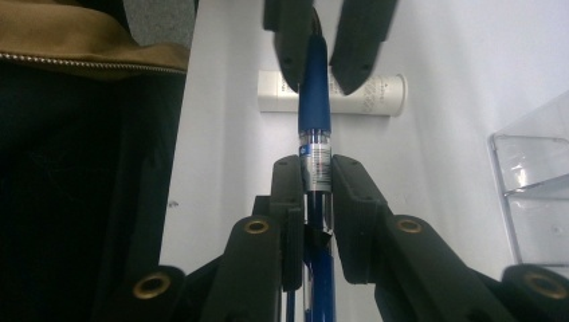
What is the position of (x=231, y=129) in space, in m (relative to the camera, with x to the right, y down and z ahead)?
(-0.032, -0.020, 0.181)

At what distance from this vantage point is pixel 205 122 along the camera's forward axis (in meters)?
0.181

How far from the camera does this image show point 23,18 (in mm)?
164

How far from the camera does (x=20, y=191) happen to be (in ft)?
0.470

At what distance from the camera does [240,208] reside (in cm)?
16.5

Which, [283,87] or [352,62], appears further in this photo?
[283,87]

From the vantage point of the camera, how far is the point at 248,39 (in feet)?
0.673

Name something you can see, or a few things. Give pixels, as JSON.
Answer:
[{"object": "white cap", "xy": [332, 94]}]

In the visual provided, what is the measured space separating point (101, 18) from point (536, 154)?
0.302 metres

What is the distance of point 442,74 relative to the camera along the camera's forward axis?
0.210 meters

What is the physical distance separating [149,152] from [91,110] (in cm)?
4.3

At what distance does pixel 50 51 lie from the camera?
0.165m

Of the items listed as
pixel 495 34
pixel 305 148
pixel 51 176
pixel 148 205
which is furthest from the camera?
pixel 495 34

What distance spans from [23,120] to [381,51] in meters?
0.222

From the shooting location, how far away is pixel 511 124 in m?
0.180

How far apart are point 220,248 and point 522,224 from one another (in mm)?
179

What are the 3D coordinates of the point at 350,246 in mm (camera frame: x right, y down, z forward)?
(18, 22, 76)

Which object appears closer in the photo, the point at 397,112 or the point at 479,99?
the point at 397,112
